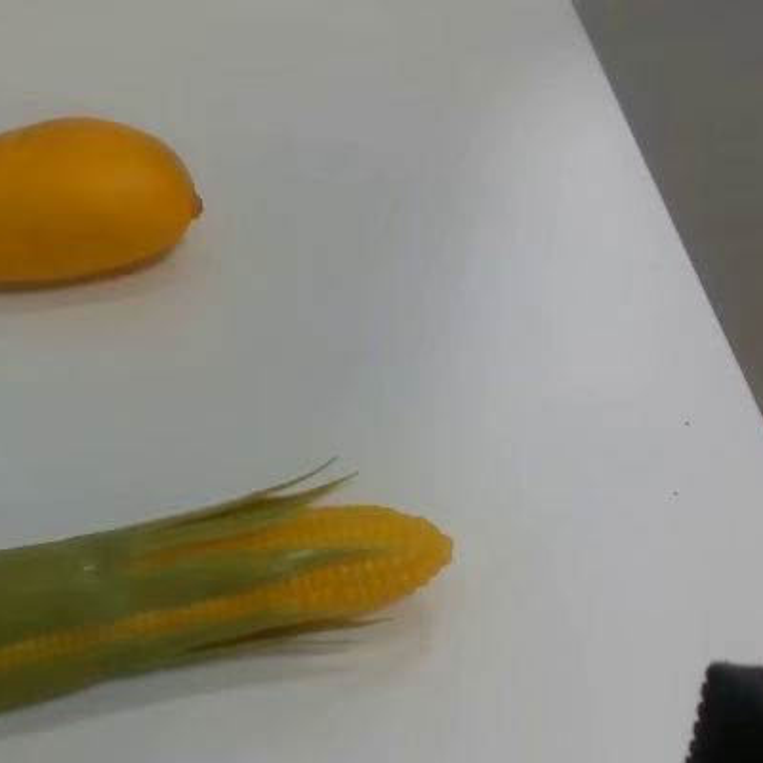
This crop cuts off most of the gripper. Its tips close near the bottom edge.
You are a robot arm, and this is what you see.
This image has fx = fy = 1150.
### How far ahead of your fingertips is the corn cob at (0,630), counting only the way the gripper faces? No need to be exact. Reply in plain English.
0.21 m forward.

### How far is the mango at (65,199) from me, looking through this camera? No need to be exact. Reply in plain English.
The depth is 0.45 m.

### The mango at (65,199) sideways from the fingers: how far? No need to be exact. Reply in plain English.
Maybe 0.07 m to the left.

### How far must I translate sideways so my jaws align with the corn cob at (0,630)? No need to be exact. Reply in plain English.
Roughly 0.08 m to the left.

